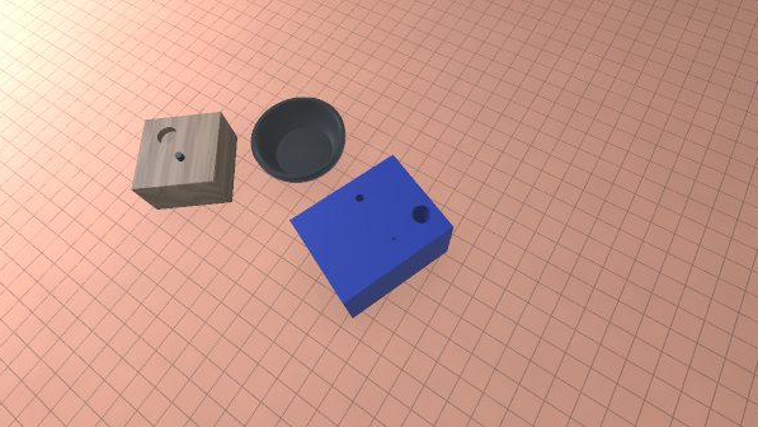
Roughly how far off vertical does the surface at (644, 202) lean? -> approx. 90 degrees
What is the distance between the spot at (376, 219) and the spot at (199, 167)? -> approx. 193 mm
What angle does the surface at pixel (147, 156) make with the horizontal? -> approx. 0 degrees
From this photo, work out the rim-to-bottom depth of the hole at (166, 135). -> approx. 9 mm
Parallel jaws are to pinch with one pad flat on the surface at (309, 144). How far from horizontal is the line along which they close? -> approx. 90 degrees
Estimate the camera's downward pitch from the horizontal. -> approx. 67 degrees
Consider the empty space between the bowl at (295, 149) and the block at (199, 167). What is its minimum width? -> approx. 31 mm
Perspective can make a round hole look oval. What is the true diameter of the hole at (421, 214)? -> approx. 17 mm
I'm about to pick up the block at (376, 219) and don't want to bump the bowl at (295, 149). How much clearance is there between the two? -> approx. 43 mm
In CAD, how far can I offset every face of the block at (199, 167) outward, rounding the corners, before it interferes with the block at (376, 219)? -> approx. 99 mm
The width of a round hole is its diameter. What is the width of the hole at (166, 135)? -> approx. 21 mm
